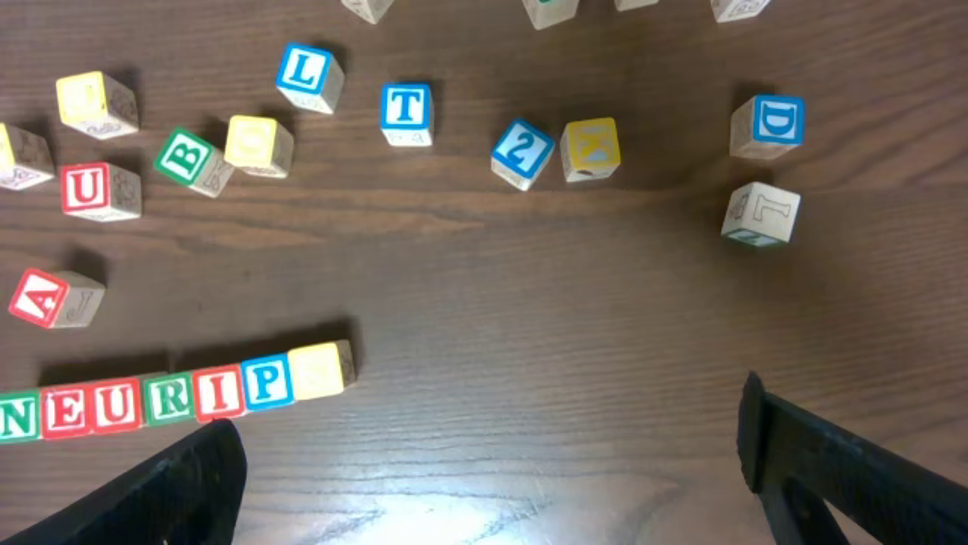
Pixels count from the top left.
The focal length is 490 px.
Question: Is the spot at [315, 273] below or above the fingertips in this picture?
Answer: above

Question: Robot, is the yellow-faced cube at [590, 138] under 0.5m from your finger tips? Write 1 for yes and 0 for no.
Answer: 1

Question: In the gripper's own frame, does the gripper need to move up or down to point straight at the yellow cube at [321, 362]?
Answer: down

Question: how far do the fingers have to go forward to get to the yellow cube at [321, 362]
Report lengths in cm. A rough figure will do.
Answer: about 17cm

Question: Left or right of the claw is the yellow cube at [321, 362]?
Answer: left

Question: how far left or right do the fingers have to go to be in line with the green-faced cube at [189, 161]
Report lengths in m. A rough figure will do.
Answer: left by 0.18m

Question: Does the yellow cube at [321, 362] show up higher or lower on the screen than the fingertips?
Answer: higher

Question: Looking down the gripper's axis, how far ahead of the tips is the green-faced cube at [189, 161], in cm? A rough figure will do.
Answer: about 23cm

